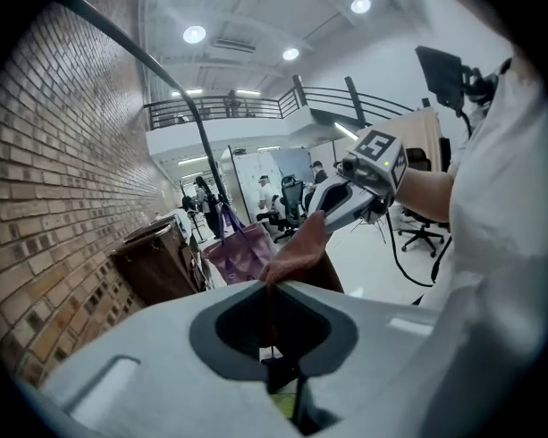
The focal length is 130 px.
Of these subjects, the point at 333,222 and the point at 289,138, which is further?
the point at 289,138

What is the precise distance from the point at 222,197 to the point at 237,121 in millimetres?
3872

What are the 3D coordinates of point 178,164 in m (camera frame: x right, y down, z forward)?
(-3.105, -1.795, 3.642)

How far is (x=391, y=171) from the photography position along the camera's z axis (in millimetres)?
148

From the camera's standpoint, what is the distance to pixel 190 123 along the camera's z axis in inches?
101.16

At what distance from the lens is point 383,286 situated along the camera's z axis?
104.5cm

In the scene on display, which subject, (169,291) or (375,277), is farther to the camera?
(375,277)

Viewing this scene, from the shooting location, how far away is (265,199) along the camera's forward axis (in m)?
2.329

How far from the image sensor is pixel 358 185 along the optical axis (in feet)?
0.647

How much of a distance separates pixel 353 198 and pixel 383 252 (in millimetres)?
1867

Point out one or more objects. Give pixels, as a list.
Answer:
- cloth [299, 256]

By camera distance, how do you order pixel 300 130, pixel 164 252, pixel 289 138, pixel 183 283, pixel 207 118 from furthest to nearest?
1. pixel 289 138
2. pixel 300 130
3. pixel 207 118
4. pixel 183 283
5. pixel 164 252

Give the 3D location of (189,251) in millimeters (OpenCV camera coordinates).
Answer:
(-633, 250, 906)

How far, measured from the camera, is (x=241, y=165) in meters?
2.886

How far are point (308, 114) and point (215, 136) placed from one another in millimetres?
2706

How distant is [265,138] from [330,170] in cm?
220.2

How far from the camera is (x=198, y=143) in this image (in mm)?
2789

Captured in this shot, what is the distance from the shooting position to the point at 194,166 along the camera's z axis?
4.230 metres
